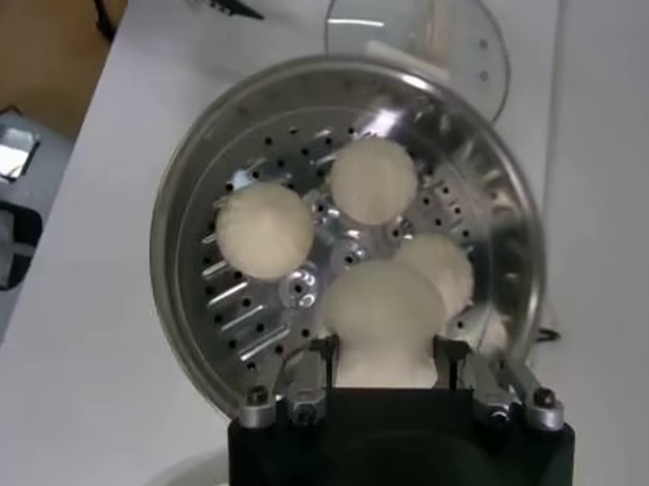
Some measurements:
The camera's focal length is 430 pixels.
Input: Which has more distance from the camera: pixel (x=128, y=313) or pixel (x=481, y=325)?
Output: Pixel (x=128, y=313), it's more distant.
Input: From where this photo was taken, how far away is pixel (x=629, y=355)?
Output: Estimated at 57.5 centimeters.
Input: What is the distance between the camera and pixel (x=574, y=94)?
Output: I'd estimate 64.5 centimeters.
